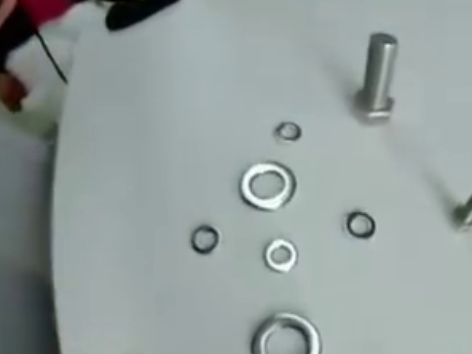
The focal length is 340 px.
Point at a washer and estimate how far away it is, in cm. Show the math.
Location: (281, 321)
Edges: (252, 346), (321, 346)
Size in the image = 321 - 252 = 69 px
Real size ≈ 3.4 cm
Distance from the camera = focal length * real size / size in the image = 340 * 3.4 / 69 = 16.8 cm
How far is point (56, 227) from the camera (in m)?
0.21
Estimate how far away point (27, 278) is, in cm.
19.9
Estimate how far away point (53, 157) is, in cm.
26.2
